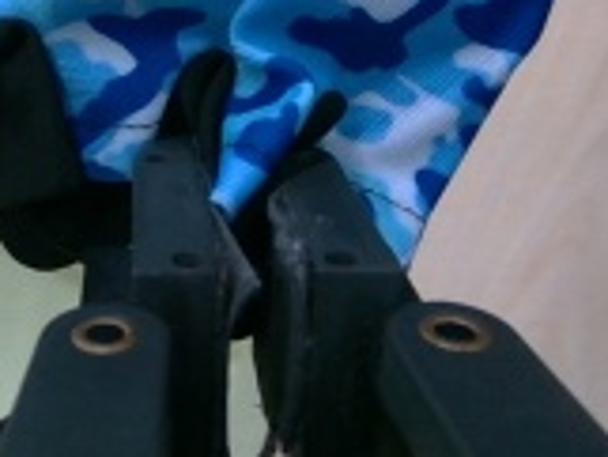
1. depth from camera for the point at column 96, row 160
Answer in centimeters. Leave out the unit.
9.5
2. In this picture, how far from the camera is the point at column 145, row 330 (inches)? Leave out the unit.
2.6
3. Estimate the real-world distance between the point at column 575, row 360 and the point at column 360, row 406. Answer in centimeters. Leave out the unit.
18.8
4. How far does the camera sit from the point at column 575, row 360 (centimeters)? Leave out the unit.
24.9
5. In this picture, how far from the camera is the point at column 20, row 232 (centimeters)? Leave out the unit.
9.8
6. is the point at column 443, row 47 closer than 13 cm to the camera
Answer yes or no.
yes
